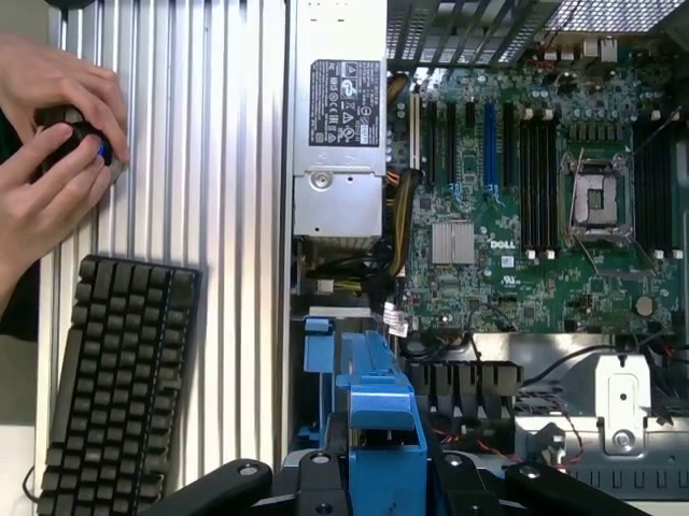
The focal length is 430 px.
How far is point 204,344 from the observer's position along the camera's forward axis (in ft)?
1.501

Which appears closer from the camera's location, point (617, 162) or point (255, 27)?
point (617, 162)

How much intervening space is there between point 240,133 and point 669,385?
520 millimetres

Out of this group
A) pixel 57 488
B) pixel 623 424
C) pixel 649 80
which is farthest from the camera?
pixel 649 80

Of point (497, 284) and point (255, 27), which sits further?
point (255, 27)

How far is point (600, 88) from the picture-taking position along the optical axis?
17.59 inches

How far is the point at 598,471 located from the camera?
1.156 ft

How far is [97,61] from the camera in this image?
0.470 metres

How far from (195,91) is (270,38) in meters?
0.104

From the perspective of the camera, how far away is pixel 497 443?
35.5 cm

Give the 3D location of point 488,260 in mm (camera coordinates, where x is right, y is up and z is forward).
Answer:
(150, 2, 439)

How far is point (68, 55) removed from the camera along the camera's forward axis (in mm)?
426

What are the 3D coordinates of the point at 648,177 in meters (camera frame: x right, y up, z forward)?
(0.321, 0.090, 0.442)

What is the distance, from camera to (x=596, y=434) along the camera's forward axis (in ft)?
1.162

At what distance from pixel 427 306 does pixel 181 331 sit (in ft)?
0.826

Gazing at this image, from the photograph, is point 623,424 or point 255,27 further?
point 255,27

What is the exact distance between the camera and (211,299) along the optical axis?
0.459m

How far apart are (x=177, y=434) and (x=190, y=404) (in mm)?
32

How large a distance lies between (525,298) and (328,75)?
29.6 cm

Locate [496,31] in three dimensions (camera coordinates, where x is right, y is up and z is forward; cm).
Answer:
(14.2, 21.5, 38.9)

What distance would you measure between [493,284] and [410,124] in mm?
186

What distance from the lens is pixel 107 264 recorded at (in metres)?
0.426

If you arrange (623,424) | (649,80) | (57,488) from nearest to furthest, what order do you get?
(623,424) < (57,488) < (649,80)
